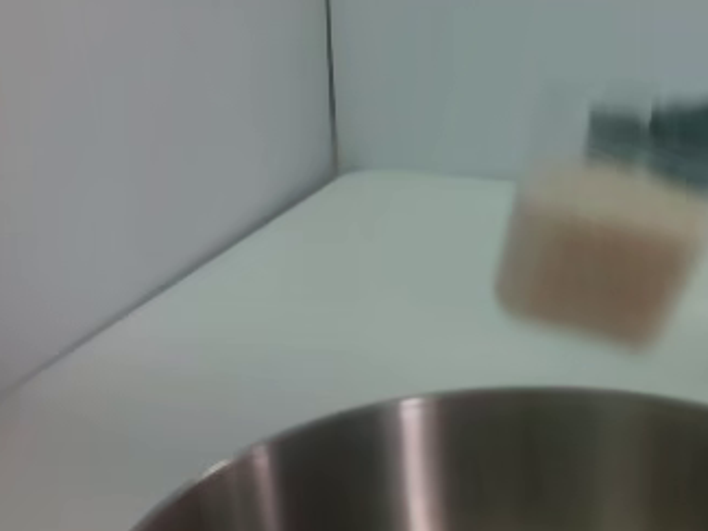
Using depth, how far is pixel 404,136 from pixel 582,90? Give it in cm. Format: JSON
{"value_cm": 13.2}
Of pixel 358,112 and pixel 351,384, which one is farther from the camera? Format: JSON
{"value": "pixel 358,112"}
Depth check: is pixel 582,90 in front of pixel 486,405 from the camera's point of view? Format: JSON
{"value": false}
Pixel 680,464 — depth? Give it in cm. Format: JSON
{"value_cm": 39.8}
